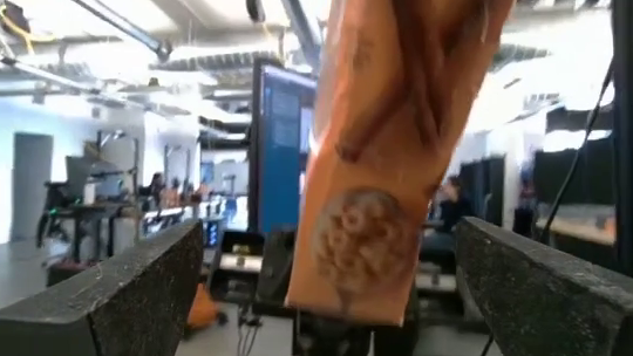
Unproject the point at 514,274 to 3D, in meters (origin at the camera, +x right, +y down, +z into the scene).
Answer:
(0.043, 0.021, 0.084)

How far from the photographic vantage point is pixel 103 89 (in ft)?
15.602

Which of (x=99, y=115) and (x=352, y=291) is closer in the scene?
(x=352, y=291)

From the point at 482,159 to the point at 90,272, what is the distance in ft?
15.563

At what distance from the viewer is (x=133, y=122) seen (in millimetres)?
4906

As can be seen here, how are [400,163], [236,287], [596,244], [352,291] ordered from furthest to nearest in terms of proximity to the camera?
[596,244]
[236,287]
[352,291]
[400,163]

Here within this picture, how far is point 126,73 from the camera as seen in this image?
14.607 ft

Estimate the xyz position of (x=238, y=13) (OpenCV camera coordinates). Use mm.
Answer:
(-798, -1676, 3805)

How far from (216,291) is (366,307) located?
167 mm

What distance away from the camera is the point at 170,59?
13.810 feet

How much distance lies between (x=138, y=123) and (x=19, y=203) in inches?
74.10

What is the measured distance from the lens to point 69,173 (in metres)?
3.602

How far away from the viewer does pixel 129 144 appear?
4627 mm

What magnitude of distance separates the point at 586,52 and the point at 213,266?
4.575 m

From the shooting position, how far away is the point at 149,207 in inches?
172.33

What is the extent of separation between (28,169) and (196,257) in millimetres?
6045

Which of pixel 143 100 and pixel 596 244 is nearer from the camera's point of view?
pixel 596 244

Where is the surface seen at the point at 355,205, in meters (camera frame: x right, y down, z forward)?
(0.014, 0.010, 0.138)

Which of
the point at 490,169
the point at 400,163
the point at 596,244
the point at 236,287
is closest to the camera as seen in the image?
the point at 400,163

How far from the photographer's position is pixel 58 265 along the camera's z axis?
349.9 cm

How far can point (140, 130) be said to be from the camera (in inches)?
188.91

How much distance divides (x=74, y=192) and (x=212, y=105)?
2047mm

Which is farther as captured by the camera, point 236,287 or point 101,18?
point 101,18
